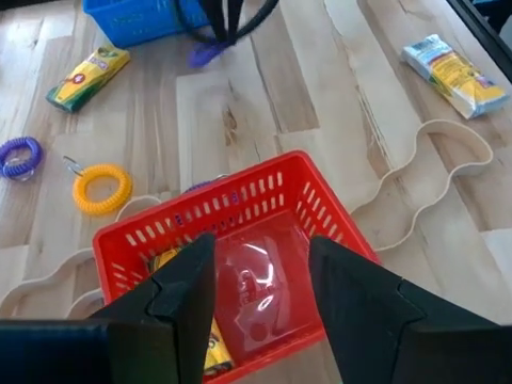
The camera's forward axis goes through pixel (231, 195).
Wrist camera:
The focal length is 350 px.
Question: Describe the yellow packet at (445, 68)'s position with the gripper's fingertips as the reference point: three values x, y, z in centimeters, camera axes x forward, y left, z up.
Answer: (19.9, -18.4, 13.3)

